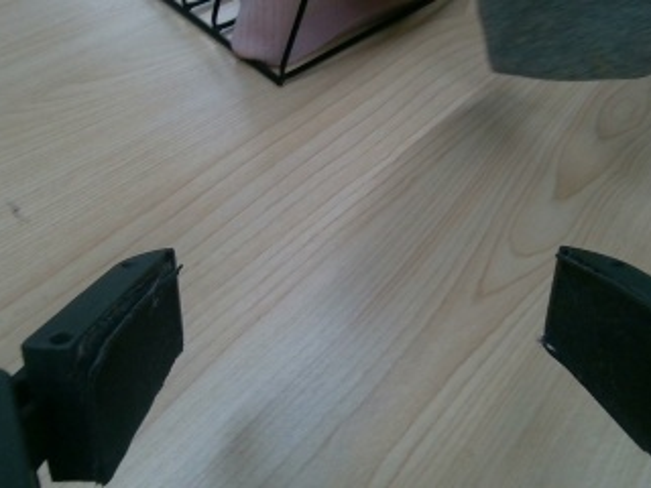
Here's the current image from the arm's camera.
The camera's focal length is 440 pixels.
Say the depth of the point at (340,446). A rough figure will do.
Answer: Approx. 6 in
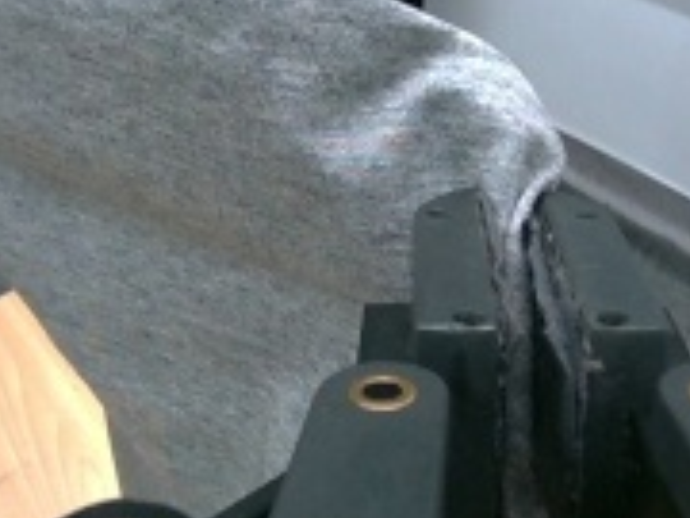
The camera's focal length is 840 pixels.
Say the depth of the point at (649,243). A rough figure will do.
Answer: Approx. 59 in
